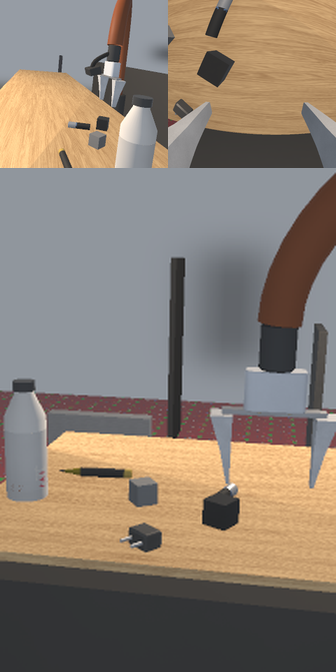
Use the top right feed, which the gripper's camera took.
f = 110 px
> In this picture, how far from the camera is pixel [298, 51]?
0.148 m
> What's the distance from my viewpoint to the plug @ [182, 108]?
0.167 m
> So is the cube @ [215, 67] further from the camera than 0.3 m, would you say?
no
